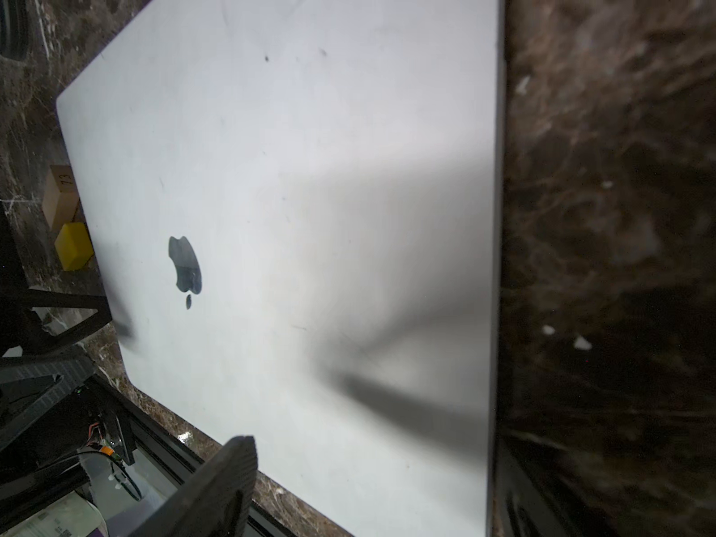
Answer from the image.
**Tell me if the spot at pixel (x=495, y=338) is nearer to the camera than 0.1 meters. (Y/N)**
Y.

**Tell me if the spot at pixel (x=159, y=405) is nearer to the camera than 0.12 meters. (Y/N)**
N.

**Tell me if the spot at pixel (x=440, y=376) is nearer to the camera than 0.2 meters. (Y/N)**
Y.

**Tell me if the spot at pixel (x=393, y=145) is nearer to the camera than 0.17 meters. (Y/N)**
Y.

